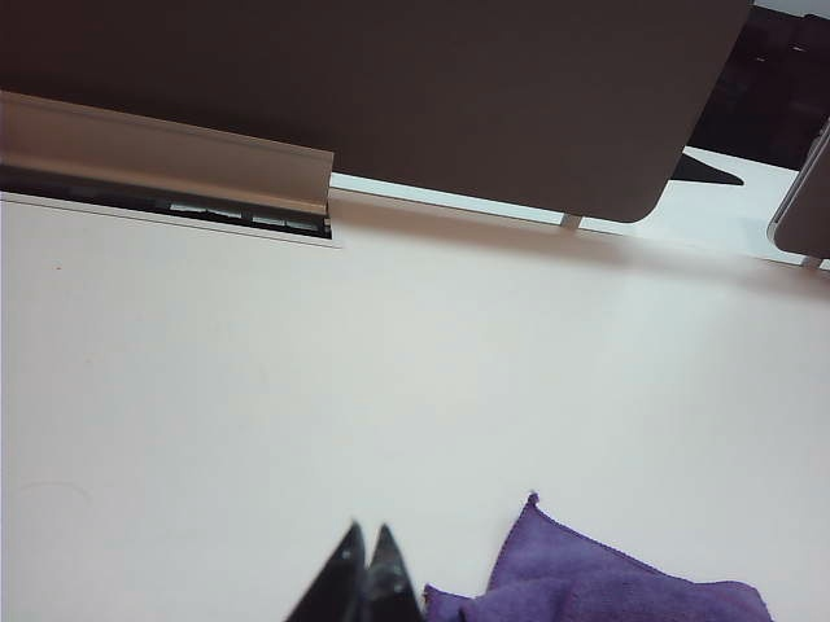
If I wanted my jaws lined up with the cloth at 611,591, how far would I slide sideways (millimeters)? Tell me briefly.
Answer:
It comes to 91 mm right.
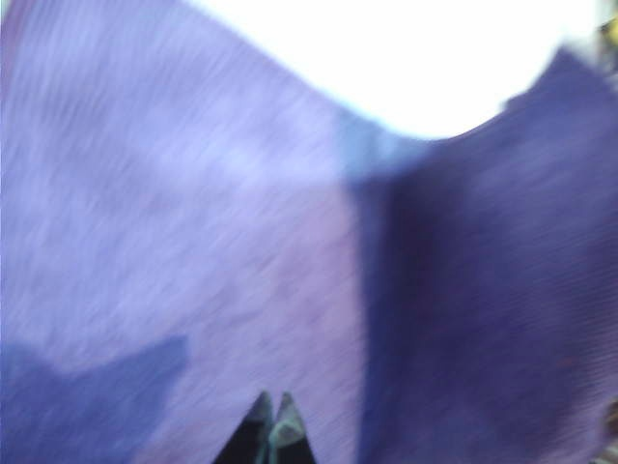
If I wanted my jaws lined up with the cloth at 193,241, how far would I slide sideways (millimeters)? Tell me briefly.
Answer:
It comes to 30 mm left.
